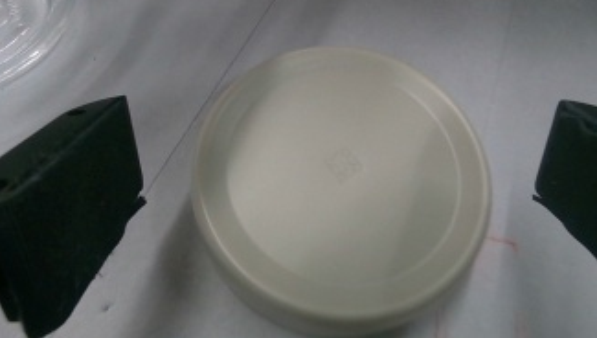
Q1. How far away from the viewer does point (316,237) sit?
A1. 0.108 m

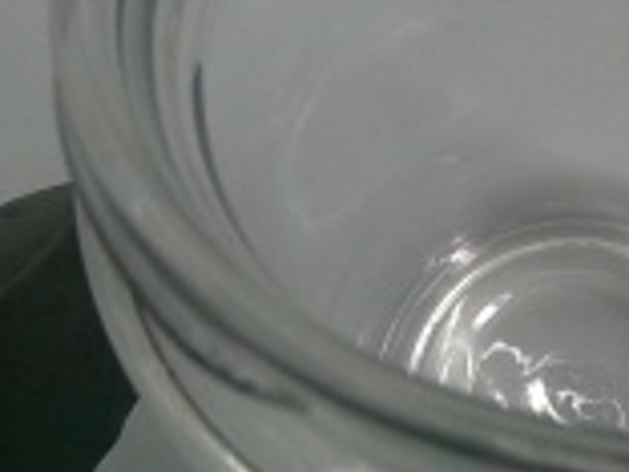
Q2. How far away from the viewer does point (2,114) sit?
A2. 0.192 m

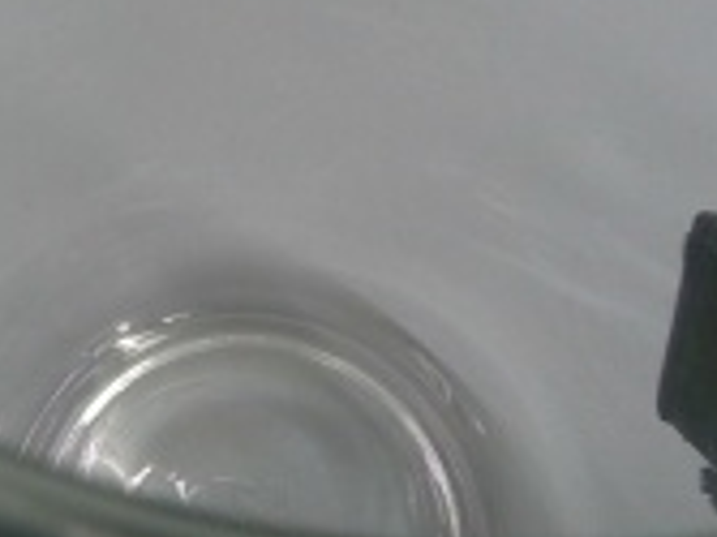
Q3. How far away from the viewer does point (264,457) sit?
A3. 0.133 m

